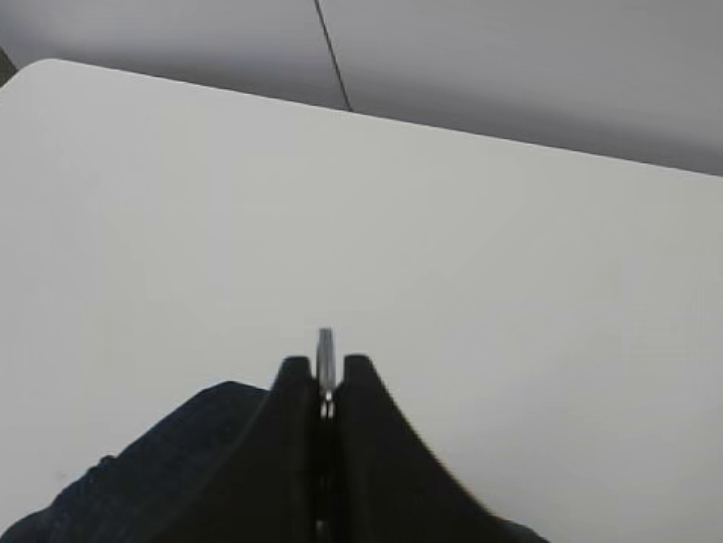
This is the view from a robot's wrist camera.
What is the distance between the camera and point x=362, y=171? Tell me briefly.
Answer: 51.8 cm, roughly.
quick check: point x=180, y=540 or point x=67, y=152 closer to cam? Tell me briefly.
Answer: The closer one is point x=180, y=540.
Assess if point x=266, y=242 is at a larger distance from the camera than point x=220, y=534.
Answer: yes
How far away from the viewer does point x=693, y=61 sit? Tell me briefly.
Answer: It's roughly 41.5 cm from the lens.
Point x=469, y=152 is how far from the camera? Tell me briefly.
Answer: Estimated at 50.6 cm.
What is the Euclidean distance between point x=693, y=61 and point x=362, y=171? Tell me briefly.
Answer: Roughly 21.4 cm.
